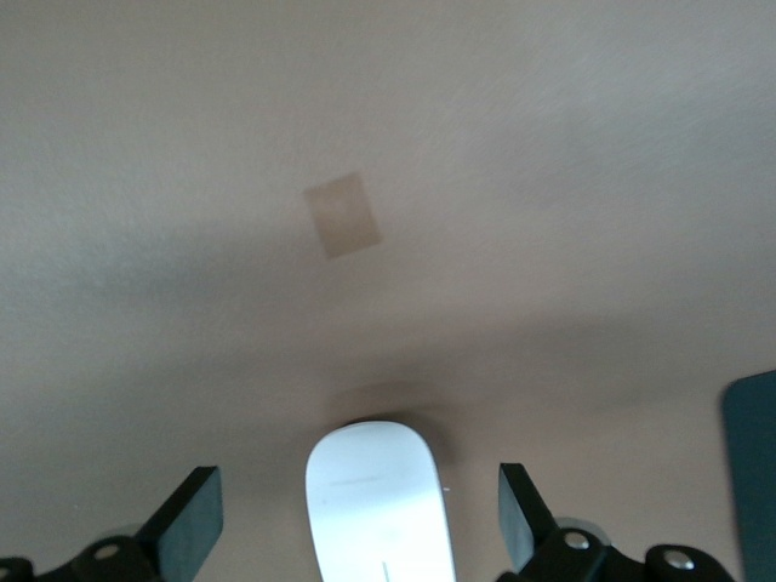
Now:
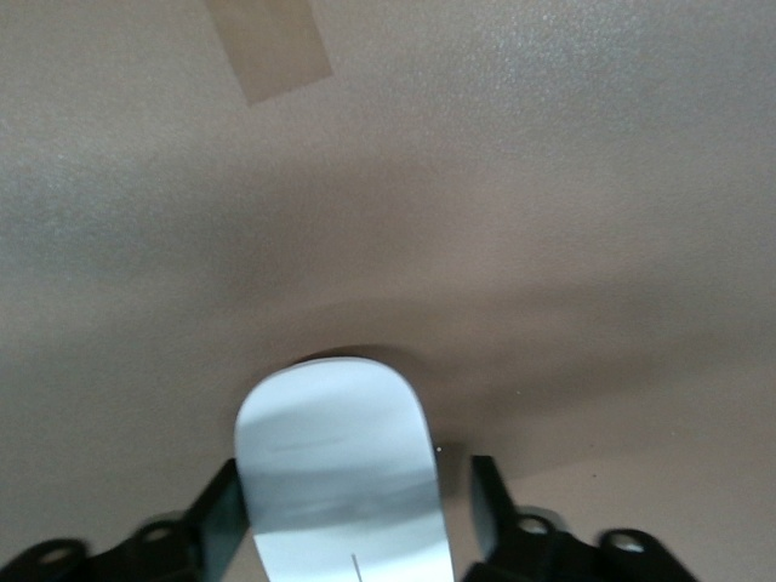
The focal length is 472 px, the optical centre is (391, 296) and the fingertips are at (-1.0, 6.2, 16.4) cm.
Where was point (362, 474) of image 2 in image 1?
[390, 498]
